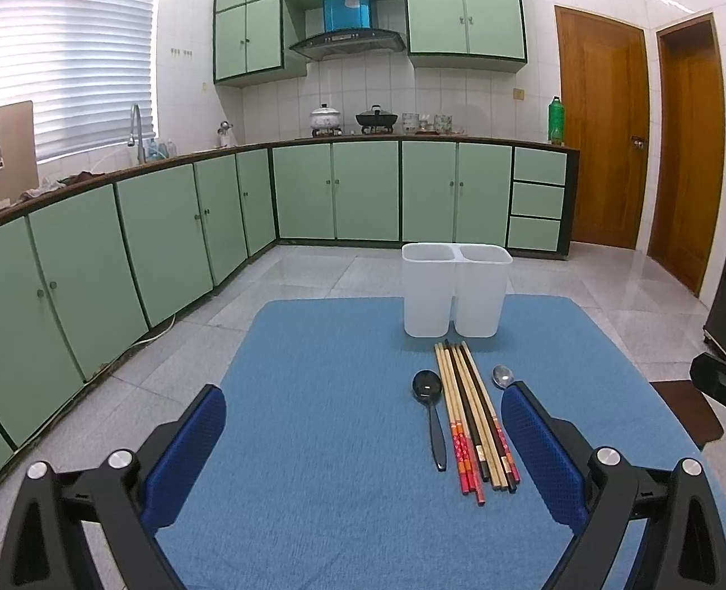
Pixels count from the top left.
range to the surface at [544, 38]: 181 centimeters
farther object (the surface at [523, 121] | the surface at [179, 266]): the surface at [523, 121]
closest to lens, the surface at [453, 198] or the surface at [85, 145]: the surface at [85, 145]
front-most of the surface at [616, 196], the surface at [588, 396]: the surface at [588, 396]
the surface at [453, 198] to the surface at [588, 396] dist: 194 centimeters
est. distance the surface at [179, 266] to the surface at [544, 38]: 295 centimeters
